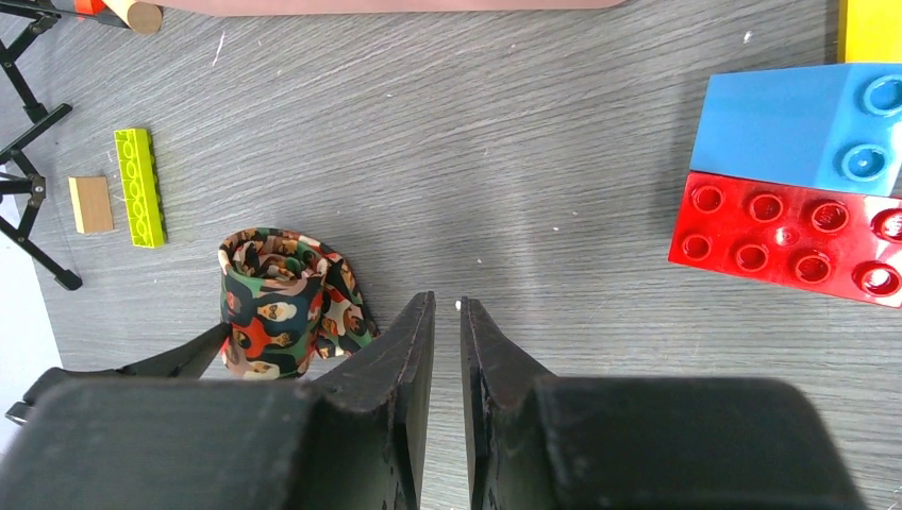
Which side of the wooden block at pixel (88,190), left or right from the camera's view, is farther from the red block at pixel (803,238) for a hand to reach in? left
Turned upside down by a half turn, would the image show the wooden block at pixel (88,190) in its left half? no
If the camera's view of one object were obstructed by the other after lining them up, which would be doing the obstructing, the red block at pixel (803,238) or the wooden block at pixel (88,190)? the red block
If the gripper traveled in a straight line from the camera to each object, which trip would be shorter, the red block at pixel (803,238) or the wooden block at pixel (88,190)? the red block
